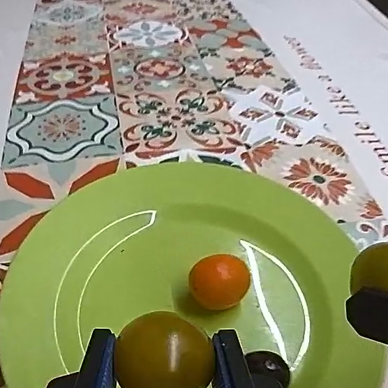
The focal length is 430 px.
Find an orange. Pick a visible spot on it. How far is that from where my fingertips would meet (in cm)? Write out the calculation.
Where the fingertips would meet: at (162, 344), depth ≈ 13.1 cm
Orange: at (220, 280), depth ≈ 22.8 cm
Forward = object depth − fingertip depth = 22.8 − 13.1 = 9.7 cm
Right of the fingertips ≈ 3.1 cm
Down from the fingertips ≈ -0.9 cm
Distance = √(forward² + right² + down²) = √(9.7² + 3.1² + (-0.9)²) = 10.2 cm
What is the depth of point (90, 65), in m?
0.433
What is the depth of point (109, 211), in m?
0.275
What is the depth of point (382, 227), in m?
0.300
